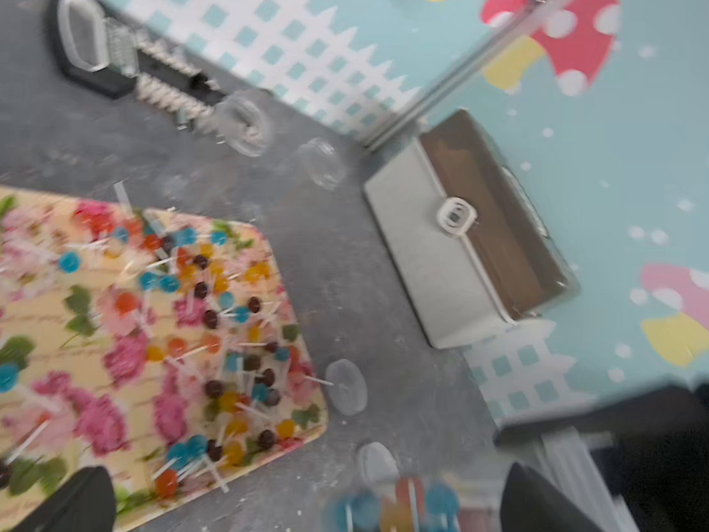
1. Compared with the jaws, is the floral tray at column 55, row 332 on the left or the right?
Easy: left.
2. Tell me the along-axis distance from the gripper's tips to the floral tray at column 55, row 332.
0.158 meters.
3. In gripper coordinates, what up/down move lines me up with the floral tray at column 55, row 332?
Move the gripper 0.078 meters down.
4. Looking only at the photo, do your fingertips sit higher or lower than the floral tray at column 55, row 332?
The fingertips are lower in the photo.
